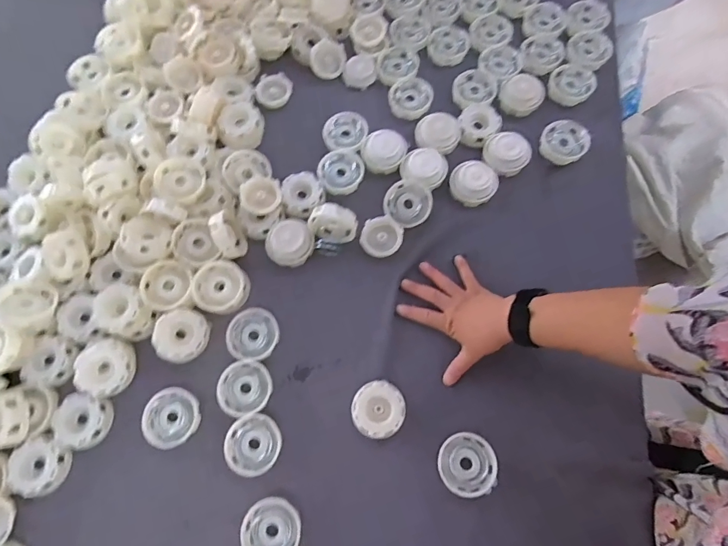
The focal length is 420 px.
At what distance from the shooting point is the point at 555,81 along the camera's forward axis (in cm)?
56.2

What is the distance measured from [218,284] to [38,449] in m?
0.264

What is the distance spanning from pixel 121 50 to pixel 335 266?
1.466 ft

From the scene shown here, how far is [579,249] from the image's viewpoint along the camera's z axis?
543 millimetres

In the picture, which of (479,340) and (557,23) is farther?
(557,23)

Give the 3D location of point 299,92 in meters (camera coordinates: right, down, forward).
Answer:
(-0.096, -0.270, 0.628)

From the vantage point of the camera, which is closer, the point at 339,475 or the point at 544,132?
the point at 339,475

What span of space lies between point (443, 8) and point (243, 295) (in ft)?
1.678

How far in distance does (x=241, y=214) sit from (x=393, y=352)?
0.865ft

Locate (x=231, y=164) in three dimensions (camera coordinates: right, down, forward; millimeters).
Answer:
(-176, -144, 559)

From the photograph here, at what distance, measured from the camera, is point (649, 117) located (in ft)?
2.749

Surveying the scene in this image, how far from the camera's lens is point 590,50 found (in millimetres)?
575

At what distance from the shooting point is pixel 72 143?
57.0 cm

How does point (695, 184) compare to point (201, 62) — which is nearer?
point (201, 62)

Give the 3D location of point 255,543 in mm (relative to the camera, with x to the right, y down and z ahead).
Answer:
(-114, 284, 442)

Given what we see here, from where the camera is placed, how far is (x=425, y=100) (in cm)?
59.2

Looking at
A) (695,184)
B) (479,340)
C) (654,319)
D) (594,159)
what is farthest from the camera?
(695,184)

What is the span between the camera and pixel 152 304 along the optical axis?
0.511 meters

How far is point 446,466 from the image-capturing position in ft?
1.500

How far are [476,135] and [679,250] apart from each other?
19.62 inches

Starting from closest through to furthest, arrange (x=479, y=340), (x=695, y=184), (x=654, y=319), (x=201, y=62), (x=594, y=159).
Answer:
(x=654, y=319) < (x=479, y=340) < (x=594, y=159) < (x=201, y=62) < (x=695, y=184)

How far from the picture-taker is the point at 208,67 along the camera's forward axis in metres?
0.599

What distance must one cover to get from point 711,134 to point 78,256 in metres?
0.984
